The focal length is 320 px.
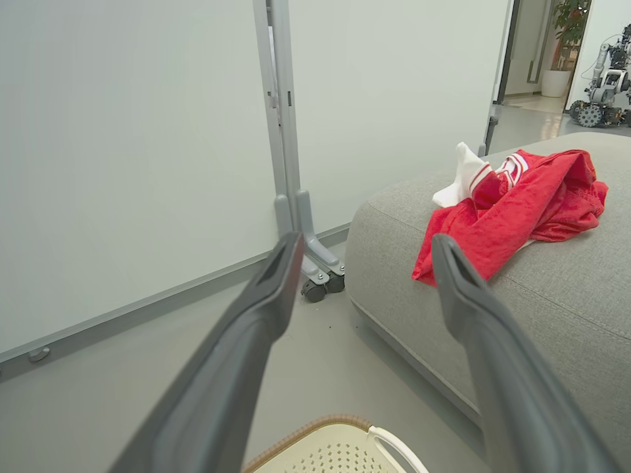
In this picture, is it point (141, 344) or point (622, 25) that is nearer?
point (141, 344)

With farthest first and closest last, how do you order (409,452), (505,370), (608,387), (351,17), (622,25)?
(622,25), (351,17), (409,452), (608,387), (505,370)

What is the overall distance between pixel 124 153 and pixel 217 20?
32.3 centimetres

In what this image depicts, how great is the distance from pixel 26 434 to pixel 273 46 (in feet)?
2.937

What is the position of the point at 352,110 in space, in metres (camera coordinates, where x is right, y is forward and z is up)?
(0.107, 0.913, 0.367)

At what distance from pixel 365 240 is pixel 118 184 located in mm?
499

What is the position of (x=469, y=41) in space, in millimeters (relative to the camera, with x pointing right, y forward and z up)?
(557, 1075, 714)

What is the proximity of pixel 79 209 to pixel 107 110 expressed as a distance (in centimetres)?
19.5

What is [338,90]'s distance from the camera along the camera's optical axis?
86.6 centimetres

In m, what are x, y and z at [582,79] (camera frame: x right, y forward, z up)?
(2.846, 2.989, 1.692)

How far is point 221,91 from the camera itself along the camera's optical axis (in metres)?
0.710

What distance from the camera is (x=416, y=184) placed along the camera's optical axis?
0.614 m

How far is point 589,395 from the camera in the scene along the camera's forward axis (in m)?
0.311

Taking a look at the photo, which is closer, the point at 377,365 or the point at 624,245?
the point at 624,245

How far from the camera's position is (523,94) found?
405.3 cm

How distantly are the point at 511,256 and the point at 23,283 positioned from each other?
0.837 metres

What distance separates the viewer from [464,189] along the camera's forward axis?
1.504 feet

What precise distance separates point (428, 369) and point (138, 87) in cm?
73.0

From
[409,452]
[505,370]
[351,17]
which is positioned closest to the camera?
[505,370]

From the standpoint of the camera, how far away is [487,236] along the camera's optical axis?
37.9 cm

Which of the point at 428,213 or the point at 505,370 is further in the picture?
the point at 428,213

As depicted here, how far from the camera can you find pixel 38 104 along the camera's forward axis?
1.836ft

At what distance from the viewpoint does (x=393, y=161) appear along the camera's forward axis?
108.7cm
